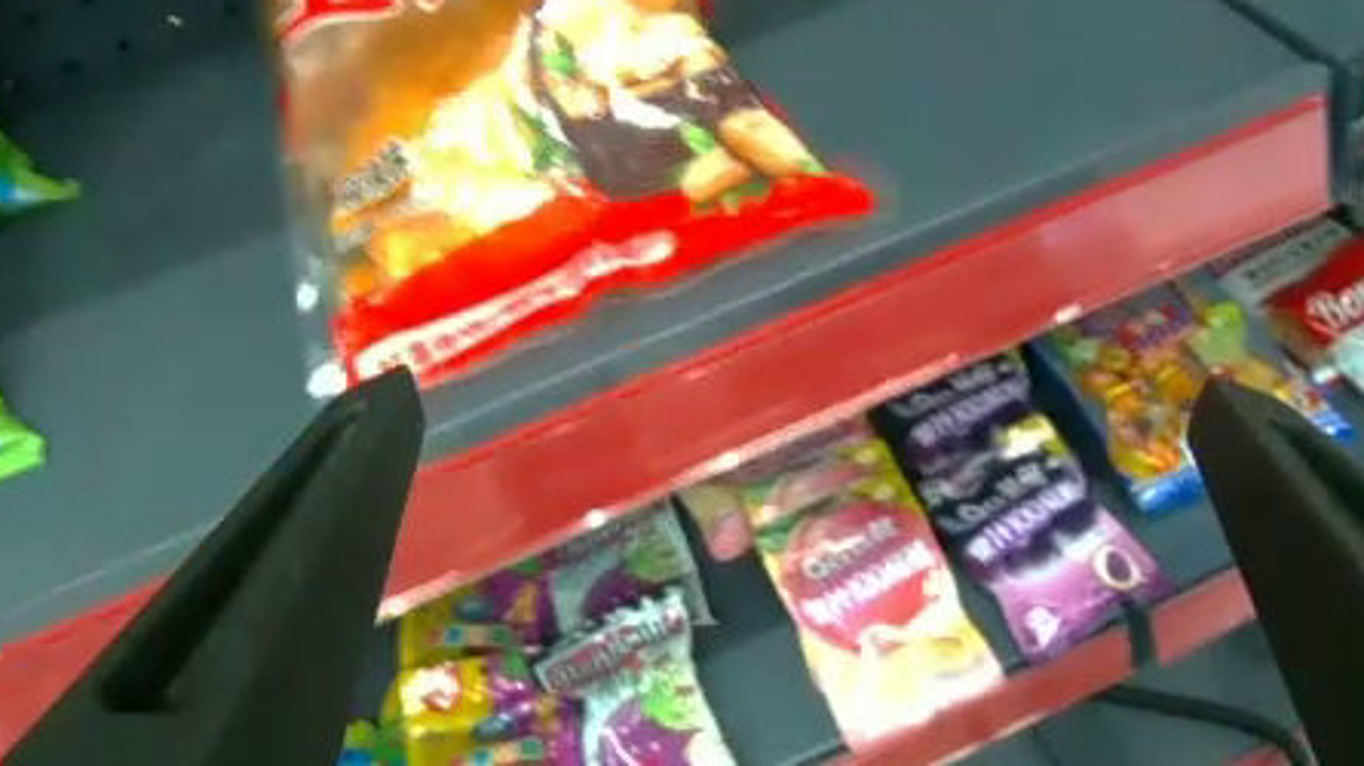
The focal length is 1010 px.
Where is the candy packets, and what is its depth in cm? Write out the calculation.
Position in the image: (893, 589)
Edges: (800, 458), (929, 716)
Span in pixels = sqrt((929 - 800)^2 + (716 - 458)^2) = 288 px
Actual span ≈ 20.1 cm
Distance = focal length * actual span / span in pixels = 1010 * 20.1 / 288 = 70.5 cm
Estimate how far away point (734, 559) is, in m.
0.74
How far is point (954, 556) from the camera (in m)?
0.70
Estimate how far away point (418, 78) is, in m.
0.31
